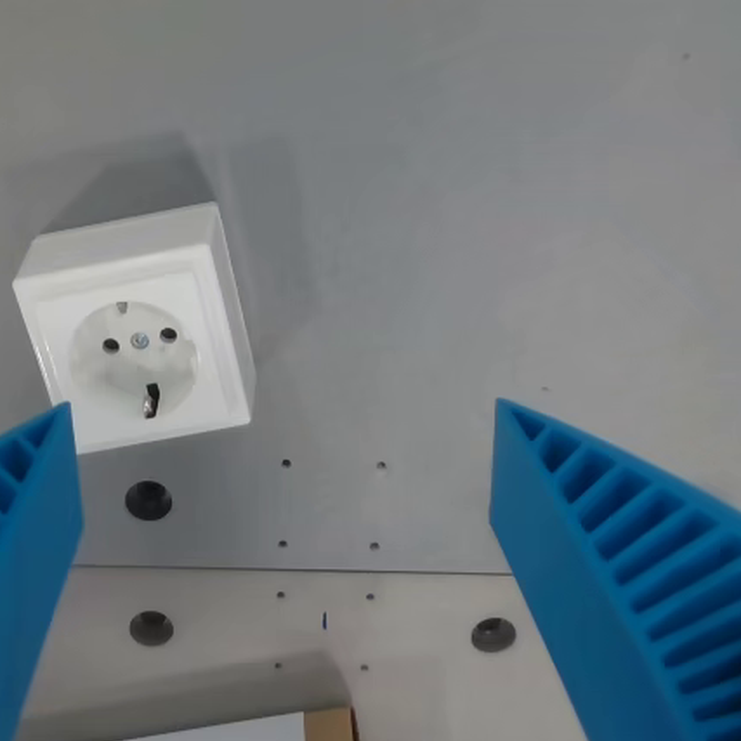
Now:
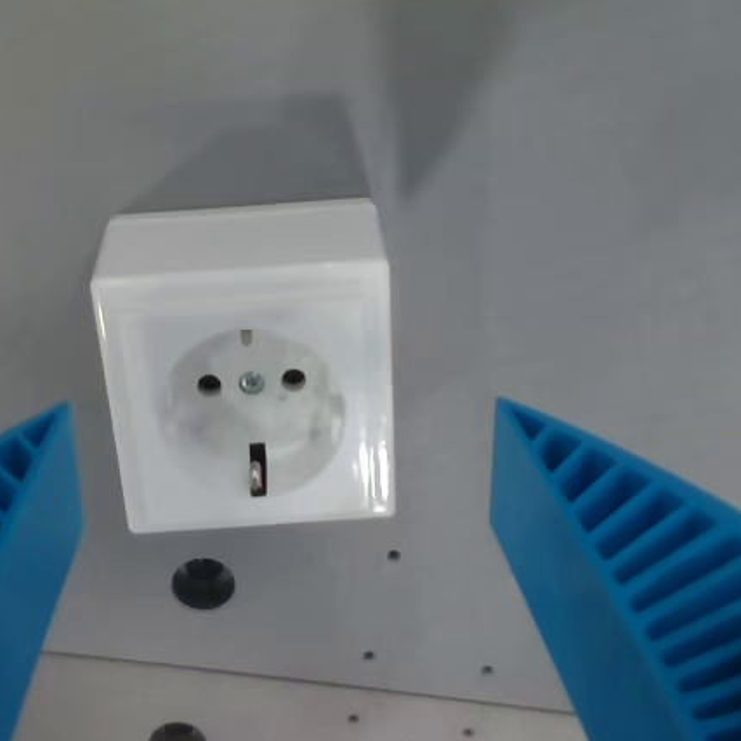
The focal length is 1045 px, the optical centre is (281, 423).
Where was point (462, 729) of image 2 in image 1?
[365, 595]
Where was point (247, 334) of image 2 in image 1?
[123, 305]
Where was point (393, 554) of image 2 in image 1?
[285, 463]
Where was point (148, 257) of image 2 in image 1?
[52, 261]
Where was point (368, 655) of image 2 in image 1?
[282, 543]
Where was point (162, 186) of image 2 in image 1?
[67, 210]
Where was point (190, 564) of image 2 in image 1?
[137, 487]
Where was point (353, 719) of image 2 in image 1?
[280, 595]
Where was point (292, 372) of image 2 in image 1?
[166, 330]
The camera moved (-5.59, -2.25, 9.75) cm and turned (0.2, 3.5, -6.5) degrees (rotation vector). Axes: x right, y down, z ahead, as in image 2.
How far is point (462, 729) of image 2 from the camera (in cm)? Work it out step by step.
Match in image 1: (365, 595)
Lens distortion: small
Without the rotation = (365, 595) rotated by (-0.2, -3.5, 6.5) degrees = (281, 603)
Disparity in x = 281 − 462 = -181 px
Pixels from centre = 281 − 281 = 0 px
Depth = (focal length × move right − pixels from centre × move ahead) ÷ disparity = (1045 × (-5.59) − 0 × 9.75) ÷ (-181) = (-5841.55 − 0) ÷ (-181) = -5841.55 ÷ (-181) = 32.3 cm
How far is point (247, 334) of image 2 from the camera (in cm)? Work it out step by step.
Match in image 1: (123, 305)
Lens distortion: small
Without the rotation = (123, 305) rotated by (-0.2, -3.5, 6.5) degrees = (72, 286)
Disparity in x = 72 − 247 = -175 px
Pixels from centre = 72 − 281 = -209 px
Depth = (focal length × move right − pixels from centre × move ahead) ÷ disparity = (1045 × (-5.59) − (-209) × 9.75) ÷ (-175) = (-5841.55 − (-2037.75)) ÷ (-175) = -3803.8 ÷ (-175) = 21.7 cm
